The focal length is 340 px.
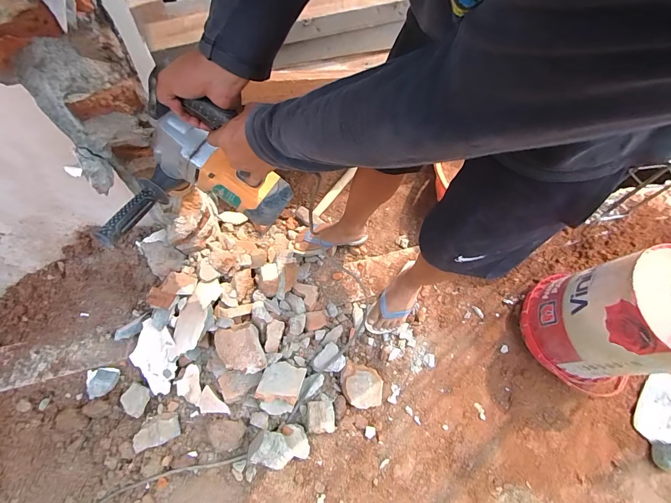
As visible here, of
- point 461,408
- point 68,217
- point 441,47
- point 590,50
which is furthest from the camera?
point 461,408

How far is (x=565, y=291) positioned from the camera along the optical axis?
0.926 metres

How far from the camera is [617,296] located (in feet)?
2.512

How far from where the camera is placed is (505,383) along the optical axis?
3.392 ft

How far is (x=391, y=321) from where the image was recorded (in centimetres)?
104.4

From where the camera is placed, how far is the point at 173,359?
93.8cm

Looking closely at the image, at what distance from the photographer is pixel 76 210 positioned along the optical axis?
2.871 ft

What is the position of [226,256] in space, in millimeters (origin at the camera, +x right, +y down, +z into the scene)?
(-309, 14, 964)

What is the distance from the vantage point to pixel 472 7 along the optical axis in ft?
0.586

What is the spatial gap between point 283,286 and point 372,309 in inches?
11.30

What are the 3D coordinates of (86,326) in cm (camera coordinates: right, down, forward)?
(-73.0, 22.1, 100.0)

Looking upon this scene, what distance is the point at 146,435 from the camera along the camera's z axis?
2.872 ft

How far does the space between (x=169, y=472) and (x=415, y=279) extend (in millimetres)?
812

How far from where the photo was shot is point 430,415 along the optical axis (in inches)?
38.76

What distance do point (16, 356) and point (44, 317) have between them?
0.120 meters

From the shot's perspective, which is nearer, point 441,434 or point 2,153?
point 2,153

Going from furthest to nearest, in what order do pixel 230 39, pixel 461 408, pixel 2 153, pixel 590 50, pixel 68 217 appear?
pixel 461 408 > pixel 68 217 > pixel 2 153 > pixel 230 39 > pixel 590 50

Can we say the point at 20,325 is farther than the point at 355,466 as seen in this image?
Yes

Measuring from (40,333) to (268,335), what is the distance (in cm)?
67.1

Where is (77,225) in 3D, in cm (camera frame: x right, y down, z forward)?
(-69.9, -7.2, 92.5)

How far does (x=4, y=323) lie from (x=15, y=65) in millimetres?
981

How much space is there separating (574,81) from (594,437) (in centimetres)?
123.8

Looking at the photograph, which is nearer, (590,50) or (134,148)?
(590,50)
